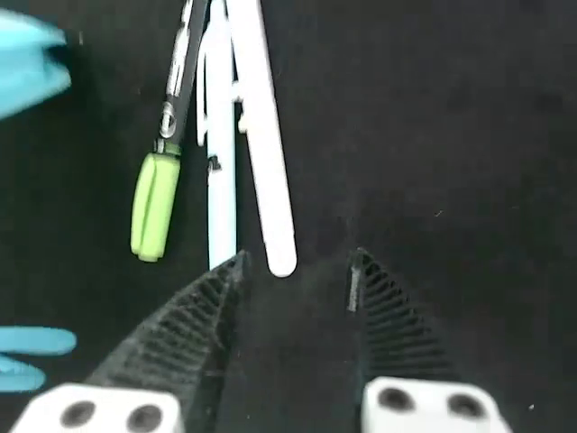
The green cap near (153,205) — depth in cm? Answer in a sentence.

I'd say 16.1 centimetres.

From this vantage point, how far off is pixel (263,395) in cm? Tell me briefly.

Maybe 17.8 centimetres.

distance camera pixel (322,395)
Give it in cm. Tell me briefly.

Roughly 18.0 centimetres from the viewpoint.

For the log: distance between pixel (322,395) and the green cap near (153,205) in cm? Answer in a sentence.

I'd say 10.9 centimetres.

What is the distance between the camera and pixel (426,38) in cm? Tell me briefly.

Close to 17.7 centimetres.

